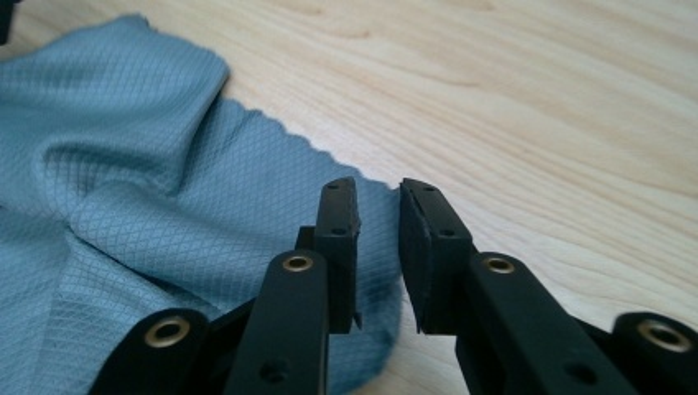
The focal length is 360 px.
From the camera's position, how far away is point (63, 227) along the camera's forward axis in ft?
0.419

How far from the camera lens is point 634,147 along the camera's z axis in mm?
163

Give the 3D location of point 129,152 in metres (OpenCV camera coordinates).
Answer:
(-0.078, -0.016, 0.127)

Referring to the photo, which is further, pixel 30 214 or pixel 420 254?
pixel 30 214

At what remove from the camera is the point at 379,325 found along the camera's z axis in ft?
0.344

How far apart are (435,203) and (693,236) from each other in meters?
0.131

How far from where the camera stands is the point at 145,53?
16.3cm

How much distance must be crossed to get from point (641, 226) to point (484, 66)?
102 millimetres

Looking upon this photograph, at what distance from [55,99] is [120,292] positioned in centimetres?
11.3

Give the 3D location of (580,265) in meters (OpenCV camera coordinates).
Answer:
(0.089, 0.026, 0.136)

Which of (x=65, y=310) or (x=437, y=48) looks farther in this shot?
(x=437, y=48)

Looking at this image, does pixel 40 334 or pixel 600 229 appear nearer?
pixel 40 334

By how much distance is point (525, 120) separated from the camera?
6.67 inches

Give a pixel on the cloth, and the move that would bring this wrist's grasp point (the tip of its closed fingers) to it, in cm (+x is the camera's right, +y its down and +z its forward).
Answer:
(124, 165), offset (-9.1, -1.8, 1.8)

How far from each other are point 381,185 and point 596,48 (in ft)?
0.507

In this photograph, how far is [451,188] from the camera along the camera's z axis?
15.1 cm

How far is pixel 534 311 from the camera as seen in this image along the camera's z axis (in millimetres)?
57

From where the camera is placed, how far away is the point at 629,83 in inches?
7.15
